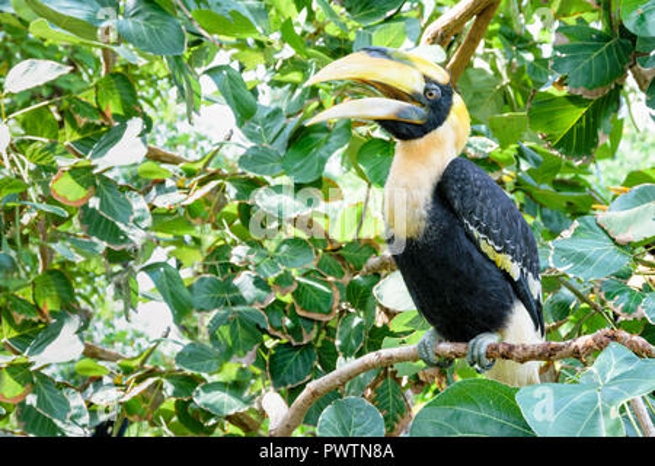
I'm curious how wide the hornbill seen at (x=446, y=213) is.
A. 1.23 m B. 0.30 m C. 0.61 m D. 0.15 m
B
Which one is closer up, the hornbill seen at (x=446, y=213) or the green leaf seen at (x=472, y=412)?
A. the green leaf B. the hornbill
A
